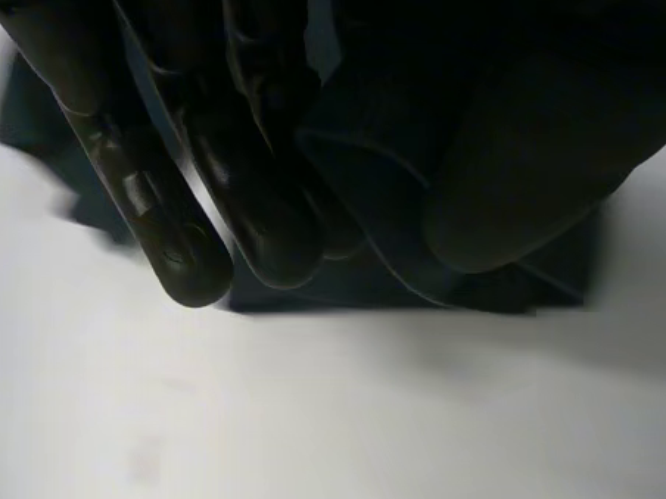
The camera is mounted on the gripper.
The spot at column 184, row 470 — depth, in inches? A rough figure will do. 13 in.
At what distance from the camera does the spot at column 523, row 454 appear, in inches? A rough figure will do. 9 in.
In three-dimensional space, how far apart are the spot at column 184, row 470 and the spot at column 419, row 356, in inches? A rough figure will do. 6 in.
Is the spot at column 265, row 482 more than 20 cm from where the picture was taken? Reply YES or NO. YES.
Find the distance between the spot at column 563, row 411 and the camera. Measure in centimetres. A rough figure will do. 23 cm.
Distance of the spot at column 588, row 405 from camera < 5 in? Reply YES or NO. NO.
